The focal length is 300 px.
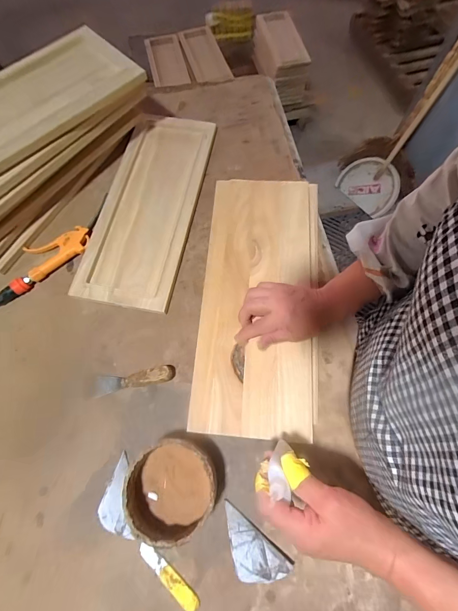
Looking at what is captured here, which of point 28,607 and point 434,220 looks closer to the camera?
point 434,220

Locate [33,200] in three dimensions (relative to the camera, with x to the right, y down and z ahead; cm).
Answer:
(-35.9, -19.3, 54.8)

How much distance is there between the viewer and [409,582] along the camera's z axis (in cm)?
25.6

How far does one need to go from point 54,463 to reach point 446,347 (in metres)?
0.53

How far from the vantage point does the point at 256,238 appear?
52.8 centimetres

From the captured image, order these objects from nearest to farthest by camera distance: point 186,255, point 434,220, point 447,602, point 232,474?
point 447,602
point 434,220
point 232,474
point 186,255

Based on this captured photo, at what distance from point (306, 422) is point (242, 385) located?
0.339 feet

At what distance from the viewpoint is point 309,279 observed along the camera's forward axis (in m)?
0.50

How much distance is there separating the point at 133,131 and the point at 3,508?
70.0 centimetres

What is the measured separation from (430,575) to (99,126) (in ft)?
2.40

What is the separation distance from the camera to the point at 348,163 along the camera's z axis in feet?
4.78

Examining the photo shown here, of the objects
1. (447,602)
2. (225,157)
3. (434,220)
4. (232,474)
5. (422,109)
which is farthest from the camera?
(422,109)

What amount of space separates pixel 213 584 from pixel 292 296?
403 millimetres

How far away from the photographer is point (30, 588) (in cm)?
39.3

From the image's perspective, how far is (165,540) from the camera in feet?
1.20

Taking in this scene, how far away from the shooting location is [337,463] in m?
0.44

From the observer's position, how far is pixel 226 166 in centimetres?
64.7

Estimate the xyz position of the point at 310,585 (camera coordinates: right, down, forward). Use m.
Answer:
(0.107, 0.366, 0.390)

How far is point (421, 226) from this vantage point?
1.093 ft

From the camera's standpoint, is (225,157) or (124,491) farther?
(225,157)

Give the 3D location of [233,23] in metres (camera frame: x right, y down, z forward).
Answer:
(0.029, -1.891, 2.000)

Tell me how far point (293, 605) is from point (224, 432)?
22.8 centimetres

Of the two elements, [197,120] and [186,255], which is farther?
[197,120]
